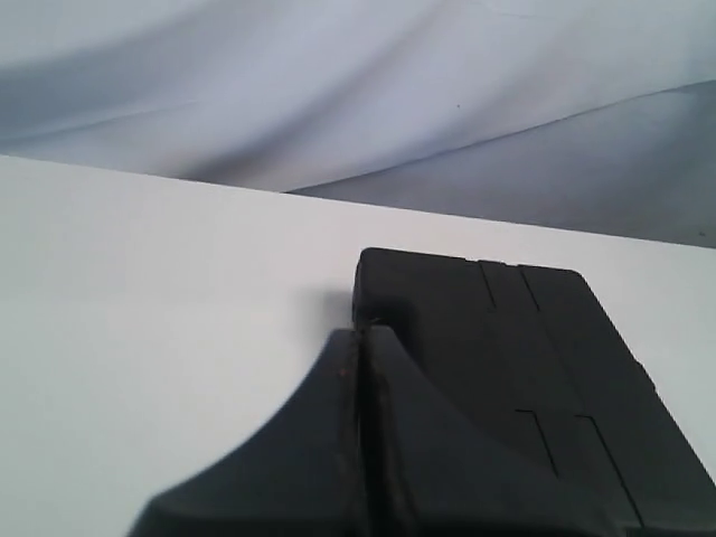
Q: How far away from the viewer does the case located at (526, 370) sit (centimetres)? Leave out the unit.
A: 39
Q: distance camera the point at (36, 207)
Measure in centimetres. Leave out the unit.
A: 59
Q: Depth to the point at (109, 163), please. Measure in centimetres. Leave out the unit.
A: 91
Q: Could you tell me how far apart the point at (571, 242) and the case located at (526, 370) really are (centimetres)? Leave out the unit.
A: 34
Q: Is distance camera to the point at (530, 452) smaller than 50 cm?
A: yes
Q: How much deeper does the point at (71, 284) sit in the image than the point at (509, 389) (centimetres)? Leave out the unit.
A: 12
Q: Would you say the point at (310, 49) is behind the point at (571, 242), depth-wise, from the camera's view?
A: yes
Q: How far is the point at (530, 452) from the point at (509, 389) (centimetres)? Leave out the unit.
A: 5
